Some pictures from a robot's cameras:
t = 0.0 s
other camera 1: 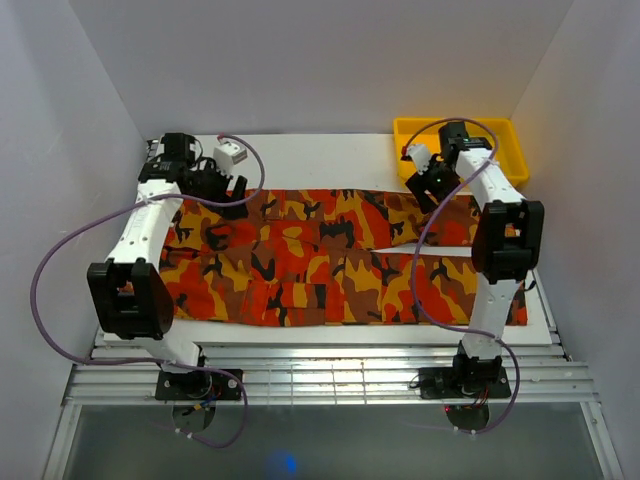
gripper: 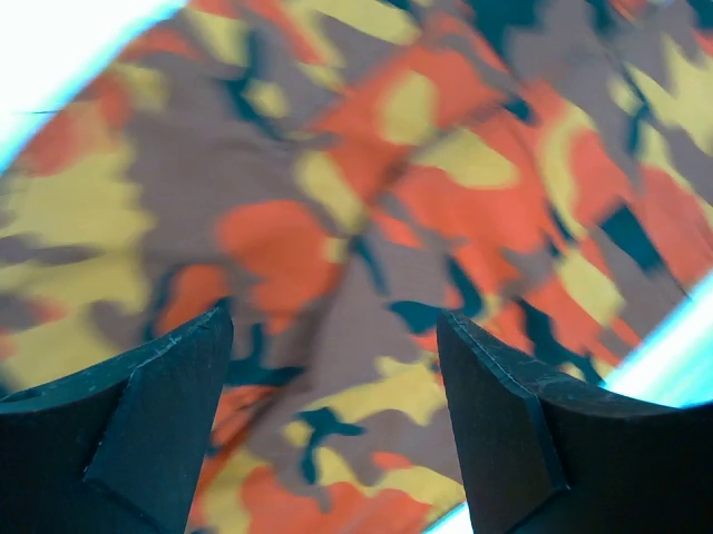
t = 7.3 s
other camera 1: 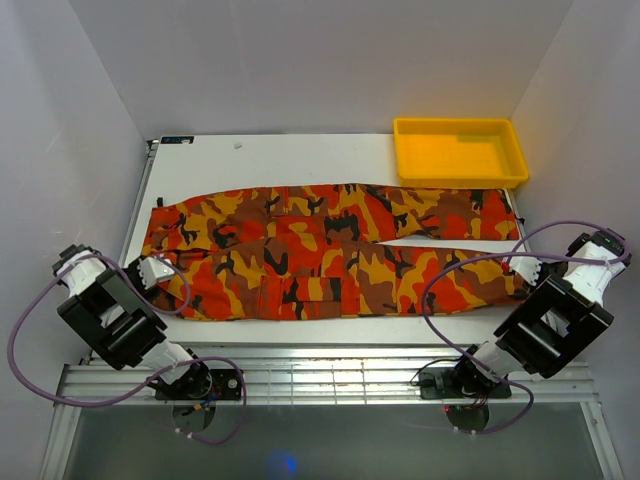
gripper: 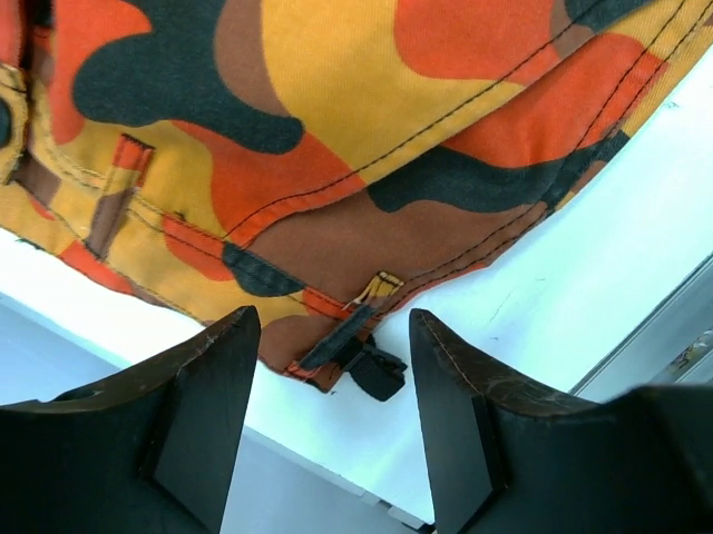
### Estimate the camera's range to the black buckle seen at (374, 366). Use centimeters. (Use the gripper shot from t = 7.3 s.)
around 18.6 cm

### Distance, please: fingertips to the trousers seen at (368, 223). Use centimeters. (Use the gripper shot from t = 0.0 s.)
around 16.0 cm

